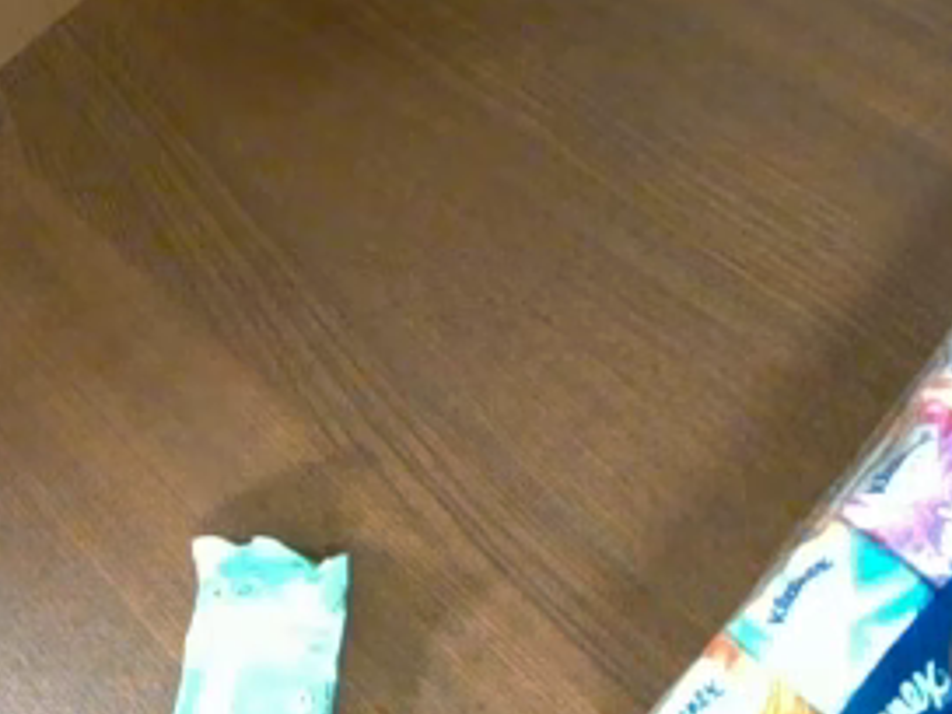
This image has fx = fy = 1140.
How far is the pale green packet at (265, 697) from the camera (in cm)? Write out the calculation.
Real span ≈ 5.4 cm
Edges: (180, 683), (331, 708)
Span in pixels = sqrt((331 - 180)^2 + (708 - 683)^2) = 153 px
Distance from the camera = focal length * real span / span in pixels = 1140 * 5.4 / 153 = 40.2 cm
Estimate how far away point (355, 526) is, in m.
0.453
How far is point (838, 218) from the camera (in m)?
0.493
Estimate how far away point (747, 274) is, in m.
0.485
